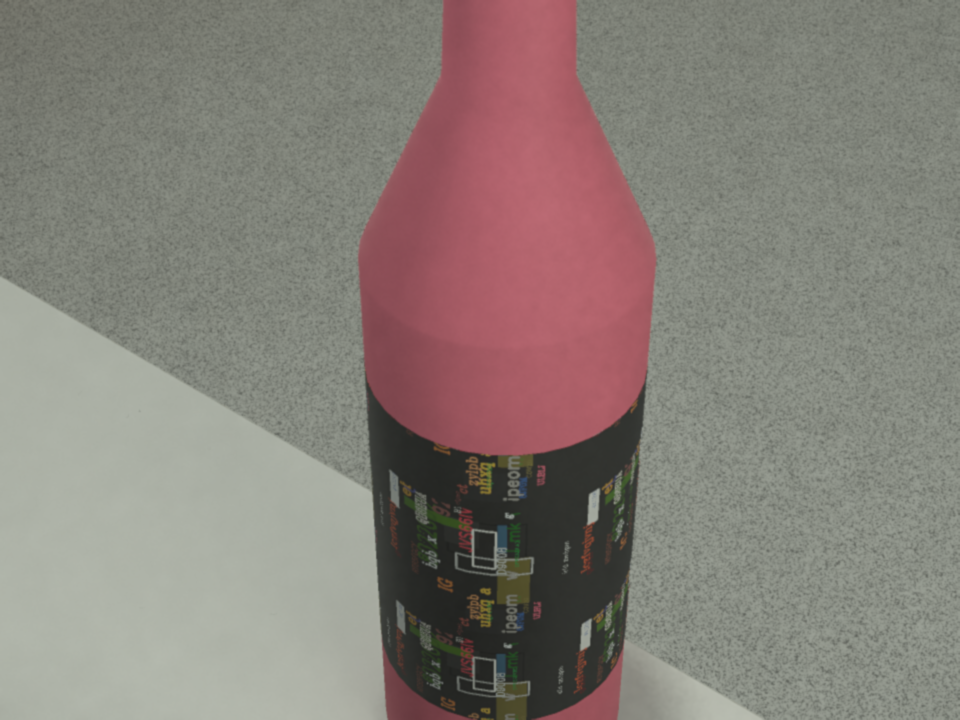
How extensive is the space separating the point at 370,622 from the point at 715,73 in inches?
66.64

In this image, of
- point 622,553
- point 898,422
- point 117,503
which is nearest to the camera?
point 622,553

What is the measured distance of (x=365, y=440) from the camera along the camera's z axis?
5.502 ft

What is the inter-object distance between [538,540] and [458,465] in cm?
3.4

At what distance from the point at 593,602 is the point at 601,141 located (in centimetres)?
14.1

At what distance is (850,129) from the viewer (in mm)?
2084

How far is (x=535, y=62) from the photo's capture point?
38.4cm

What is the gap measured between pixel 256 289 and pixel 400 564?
1.398 metres

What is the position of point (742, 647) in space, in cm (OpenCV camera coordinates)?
(22.7, 24.9, 148.3)

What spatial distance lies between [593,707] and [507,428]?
131 millimetres

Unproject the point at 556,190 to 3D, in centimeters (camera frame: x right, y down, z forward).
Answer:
(1.8, -4.0, 39.9)

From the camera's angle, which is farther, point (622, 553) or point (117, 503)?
point (117, 503)

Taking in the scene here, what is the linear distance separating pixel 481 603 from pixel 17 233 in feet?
5.131

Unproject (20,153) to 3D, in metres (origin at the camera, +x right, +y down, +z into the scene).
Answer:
(-0.550, -0.247, 2.049)

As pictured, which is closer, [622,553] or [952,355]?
[622,553]

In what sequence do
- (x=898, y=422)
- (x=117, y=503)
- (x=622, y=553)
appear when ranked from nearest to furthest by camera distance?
(x=622, y=553), (x=117, y=503), (x=898, y=422)

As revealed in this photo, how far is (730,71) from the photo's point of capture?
7.165 feet

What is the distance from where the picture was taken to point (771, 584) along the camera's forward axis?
5.041 ft

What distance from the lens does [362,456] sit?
5.447 feet

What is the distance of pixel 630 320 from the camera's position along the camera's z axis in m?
0.422

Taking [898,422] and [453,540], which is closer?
[453,540]

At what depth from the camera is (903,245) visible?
1.910m

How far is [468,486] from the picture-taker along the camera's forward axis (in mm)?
441
